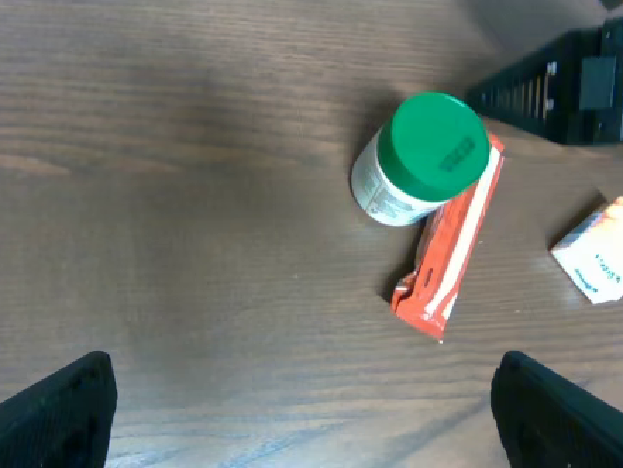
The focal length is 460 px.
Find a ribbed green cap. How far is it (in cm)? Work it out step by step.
Position in the image: (433, 138)
Edge pixels: (402, 189), (467, 105)
Apparent size = sqrt((467 - 402)**2 + (189 - 105)**2) = 106 px
Physical size ~ 6.8 cm
Distance from the camera = focal length * physical size / apparent size = 460 * 6.8 / 106 = 29.5 cm
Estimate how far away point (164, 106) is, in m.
0.335
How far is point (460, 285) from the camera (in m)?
0.342
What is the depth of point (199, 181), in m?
0.323
